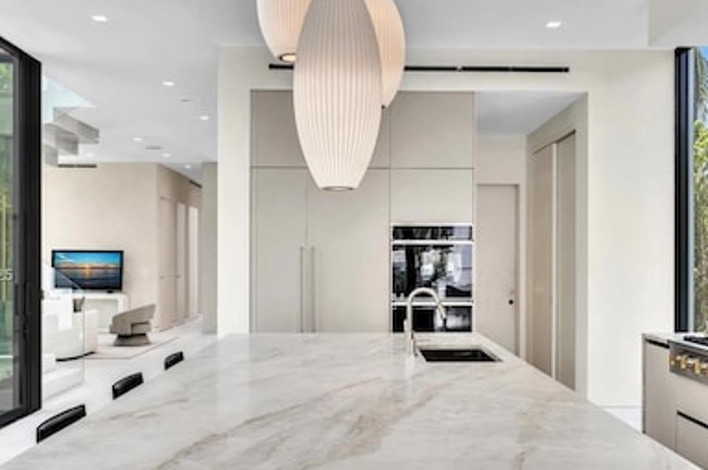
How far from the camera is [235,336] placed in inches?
140

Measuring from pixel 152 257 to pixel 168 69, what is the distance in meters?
6.09

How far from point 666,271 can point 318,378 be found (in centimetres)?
373

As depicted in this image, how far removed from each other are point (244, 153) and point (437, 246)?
1.65m

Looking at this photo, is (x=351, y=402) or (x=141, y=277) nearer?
(x=351, y=402)

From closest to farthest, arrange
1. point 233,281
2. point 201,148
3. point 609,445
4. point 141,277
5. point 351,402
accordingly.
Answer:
1. point 609,445
2. point 351,402
3. point 233,281
4. point 201,148
5. point 141,277

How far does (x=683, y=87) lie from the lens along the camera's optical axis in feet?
16.2

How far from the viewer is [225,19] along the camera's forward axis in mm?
4344

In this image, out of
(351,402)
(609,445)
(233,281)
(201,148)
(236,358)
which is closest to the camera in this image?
(609,445)

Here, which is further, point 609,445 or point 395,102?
point 395,102

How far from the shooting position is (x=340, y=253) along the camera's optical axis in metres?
4.84

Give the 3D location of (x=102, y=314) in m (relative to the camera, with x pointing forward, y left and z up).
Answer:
(10.74, 4.28, -1.37)

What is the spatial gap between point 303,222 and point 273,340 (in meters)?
1.63

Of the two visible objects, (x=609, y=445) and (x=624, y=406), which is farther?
(x=624, y=406)

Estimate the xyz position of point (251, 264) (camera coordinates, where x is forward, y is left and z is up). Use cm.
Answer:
(484, 78, -23)

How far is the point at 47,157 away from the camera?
7353mm

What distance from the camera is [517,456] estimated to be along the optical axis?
1.29m

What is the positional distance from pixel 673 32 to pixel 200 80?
3876 mm

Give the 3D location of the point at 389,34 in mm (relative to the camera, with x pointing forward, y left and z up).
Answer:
(2603, -147, 806)

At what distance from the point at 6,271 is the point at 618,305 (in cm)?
476

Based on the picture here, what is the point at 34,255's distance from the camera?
5188 mm

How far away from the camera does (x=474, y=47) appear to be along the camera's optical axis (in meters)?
4.90

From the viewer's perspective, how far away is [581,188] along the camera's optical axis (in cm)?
504
